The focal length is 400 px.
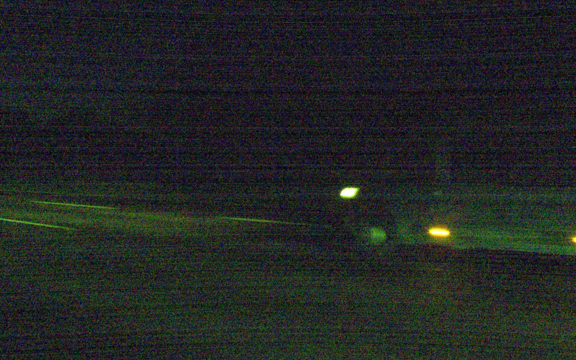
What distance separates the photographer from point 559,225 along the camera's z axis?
5.48 meters

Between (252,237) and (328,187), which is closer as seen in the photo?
(252,237)

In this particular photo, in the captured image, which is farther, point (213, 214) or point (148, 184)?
point (148, 184)

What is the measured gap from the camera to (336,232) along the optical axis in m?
9.62

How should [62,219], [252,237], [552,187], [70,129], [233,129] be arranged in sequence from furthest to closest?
[70,129] > [233,129] > [62,219] > [252,237] > [552,187]

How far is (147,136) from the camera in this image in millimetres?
25265

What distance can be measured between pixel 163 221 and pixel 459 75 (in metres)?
15.9

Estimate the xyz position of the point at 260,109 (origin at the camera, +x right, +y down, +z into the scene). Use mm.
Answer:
(-1380, -3374, 19869)

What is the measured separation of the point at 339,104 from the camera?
669 inches

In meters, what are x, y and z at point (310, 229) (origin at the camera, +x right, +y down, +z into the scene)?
(0.57, 1.21, 10.26)

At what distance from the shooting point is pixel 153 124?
79.5 feet

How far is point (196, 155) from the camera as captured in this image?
2277 cm

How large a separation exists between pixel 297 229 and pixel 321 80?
9.58 metres

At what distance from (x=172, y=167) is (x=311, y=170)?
929cm

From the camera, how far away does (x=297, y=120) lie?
19714 millimetres

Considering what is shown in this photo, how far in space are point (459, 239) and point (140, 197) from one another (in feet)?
61.0

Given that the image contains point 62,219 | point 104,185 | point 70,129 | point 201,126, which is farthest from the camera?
point 70,129

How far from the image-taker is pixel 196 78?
851 inches

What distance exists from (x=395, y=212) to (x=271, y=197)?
37.5 feet

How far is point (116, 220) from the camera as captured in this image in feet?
39.8

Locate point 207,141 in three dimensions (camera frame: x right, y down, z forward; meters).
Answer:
(-4.27, -1.98, 21.38)

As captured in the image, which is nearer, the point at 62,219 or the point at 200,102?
the point at 62,219

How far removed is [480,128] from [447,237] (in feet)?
5.68
